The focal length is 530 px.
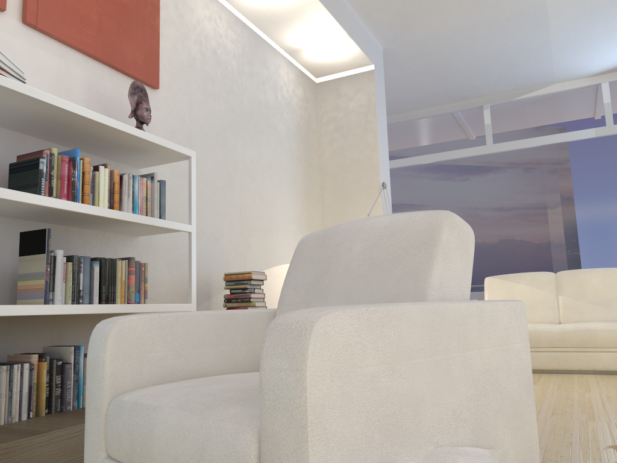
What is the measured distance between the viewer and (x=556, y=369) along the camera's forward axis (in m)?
4.27

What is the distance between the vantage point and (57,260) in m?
2.39

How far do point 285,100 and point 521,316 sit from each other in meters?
4.41

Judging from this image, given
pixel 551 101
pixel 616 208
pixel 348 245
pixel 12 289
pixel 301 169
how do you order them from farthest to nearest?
pixel 551 101
pixel 616 208
pixel 301 169
pixel 12 289
pixel 348 245

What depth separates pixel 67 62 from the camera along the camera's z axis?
3046 mm

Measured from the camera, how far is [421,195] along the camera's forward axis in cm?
1288

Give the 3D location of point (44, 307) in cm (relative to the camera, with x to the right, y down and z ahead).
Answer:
(-111, 32, 225)

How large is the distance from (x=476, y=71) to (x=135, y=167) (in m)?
5.13

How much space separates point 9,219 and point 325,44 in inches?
147

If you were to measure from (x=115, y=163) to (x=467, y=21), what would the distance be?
4208mm

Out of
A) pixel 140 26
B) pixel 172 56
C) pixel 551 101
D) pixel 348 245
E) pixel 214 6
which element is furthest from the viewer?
pixel 551 101

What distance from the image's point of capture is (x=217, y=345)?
5.46 ft

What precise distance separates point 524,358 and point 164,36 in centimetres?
339

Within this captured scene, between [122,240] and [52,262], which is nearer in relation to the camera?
[52,262]

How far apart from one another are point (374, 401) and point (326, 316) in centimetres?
19

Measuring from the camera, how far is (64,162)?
249cm

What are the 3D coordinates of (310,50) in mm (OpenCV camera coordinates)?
(16, -1879, 5545)

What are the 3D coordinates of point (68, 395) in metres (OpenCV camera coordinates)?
(-1.06, 0.72, 2.36)

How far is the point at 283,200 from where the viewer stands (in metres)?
5.22

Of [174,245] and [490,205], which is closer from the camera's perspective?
[174,245]

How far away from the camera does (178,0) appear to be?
4.01 meters

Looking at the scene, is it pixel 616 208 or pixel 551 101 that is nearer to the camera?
pixel 616 208

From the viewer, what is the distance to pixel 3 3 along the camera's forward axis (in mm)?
2677
